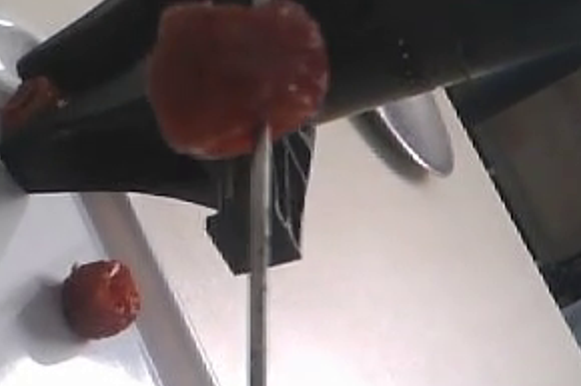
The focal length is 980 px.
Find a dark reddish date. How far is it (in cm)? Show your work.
Position in the image: (237, 71)
Opposite edges: (148, 82), (327, 78)
Apparent size = sqrt((327 - 148)**2 + (82 - 78)**2) = 179 px
Real size ~ 2.2 cm
Depth = focal length * real size / apparent size = 980 * 2.2 / 179 = 12.0 cm
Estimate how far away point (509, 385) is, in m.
0.69
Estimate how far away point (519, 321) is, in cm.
79.0
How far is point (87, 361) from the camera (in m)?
0.31
